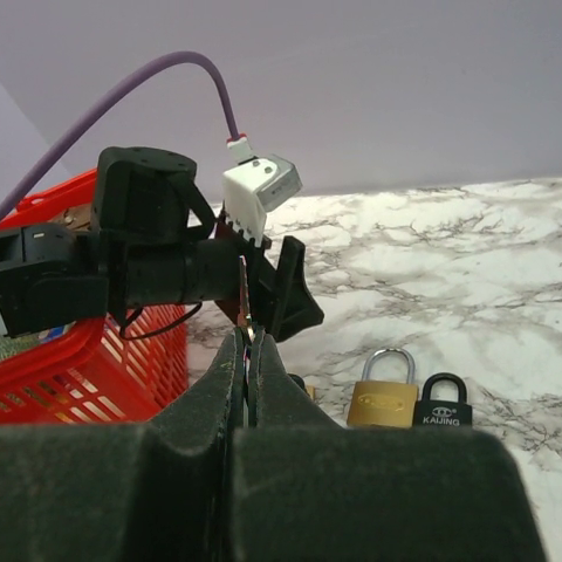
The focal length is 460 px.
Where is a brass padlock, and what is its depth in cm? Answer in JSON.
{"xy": [381, 403], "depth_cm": 46.7}
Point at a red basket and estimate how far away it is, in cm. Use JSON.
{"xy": [89, 375], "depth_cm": 38.8}
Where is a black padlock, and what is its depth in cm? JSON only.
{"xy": [430, 412], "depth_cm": 43.3}
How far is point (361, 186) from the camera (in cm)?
76.6
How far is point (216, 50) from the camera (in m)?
0.67
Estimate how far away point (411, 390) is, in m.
0.47
